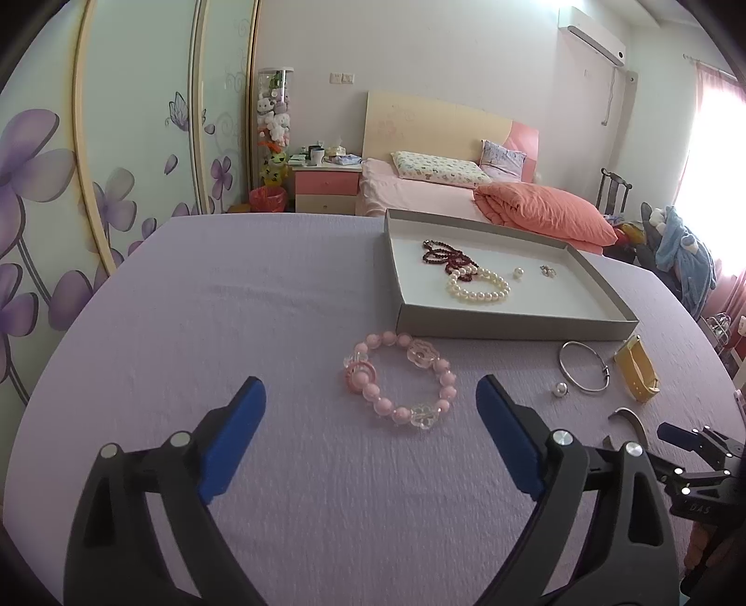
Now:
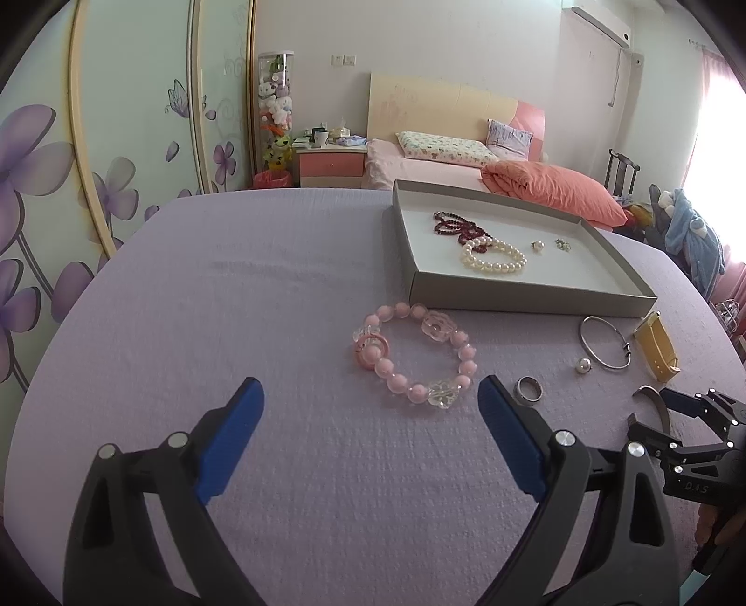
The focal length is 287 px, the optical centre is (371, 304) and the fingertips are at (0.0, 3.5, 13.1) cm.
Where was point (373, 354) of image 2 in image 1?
[361, 379]
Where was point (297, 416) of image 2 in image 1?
[292, 434]
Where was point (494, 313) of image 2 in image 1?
[476, 340]
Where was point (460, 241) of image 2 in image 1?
[447, 270]
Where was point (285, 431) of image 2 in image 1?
[281, 447]
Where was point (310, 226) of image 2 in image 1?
[304, 254]
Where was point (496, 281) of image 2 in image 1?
[478, 312]
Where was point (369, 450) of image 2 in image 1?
[357, 466]
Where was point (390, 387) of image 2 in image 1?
[376, 409]
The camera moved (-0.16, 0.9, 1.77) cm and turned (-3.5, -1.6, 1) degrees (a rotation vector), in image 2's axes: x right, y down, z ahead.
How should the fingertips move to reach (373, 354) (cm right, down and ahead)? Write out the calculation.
Same point in image 1: (361, 379)
Lens distortion: small
With the camera's turn undone = (361, 379) rotated by (3.5, 1.6, -1) degrees = (370, 361)
Shift in y = 361 − 354 = 7 px, too small to triangulate
Estimated depth ≈ 17.8 cm
Right of the camera = (x − centre x) × depth / focal length = (373 − 371) × 17.8 / 287 = 0.1 cm
Down from the camera = (y − centre y) × depth / focal length = (354 − 304) × 17.8 / 287 = 3.1 cm
Offset = (right, down, depth) − fingertips = (0.1, 3.1, 17.8) − (0.0, 3.5, 13.1) = (0.1, -0.4, 4.7) cm
Between the fingers? no
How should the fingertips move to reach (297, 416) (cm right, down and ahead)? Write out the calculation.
Same point in image 1: (292, 434)
Lens distortion: too large to triangulate
Estimated depth ≈ 15.3 cm
Right of the camera ≈ -4.3 cm
Down from the camera ≈ 6.5 cm
Offset = (right, down, depth) − fingertips = (-4.3, 6.5, 15.3) − (0.0, 3.5, 13.1) = (-4.3, 3.0, 2.2) cm
Between the fingers? no
